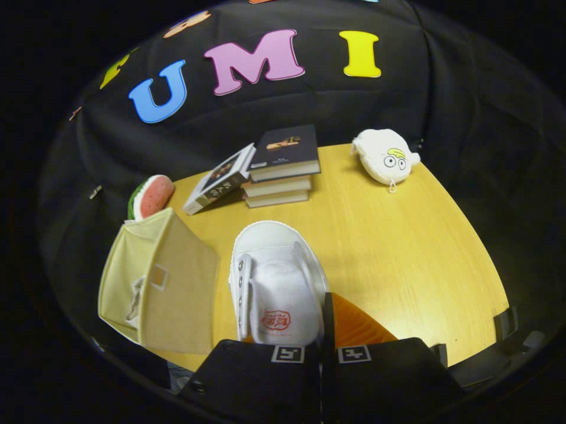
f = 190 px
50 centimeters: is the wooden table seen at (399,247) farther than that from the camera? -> No
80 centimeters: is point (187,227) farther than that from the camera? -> No
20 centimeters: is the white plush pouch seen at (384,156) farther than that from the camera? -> Yes
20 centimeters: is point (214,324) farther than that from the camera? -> Yes
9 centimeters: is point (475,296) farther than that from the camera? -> Yes
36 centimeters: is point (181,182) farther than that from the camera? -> Yes
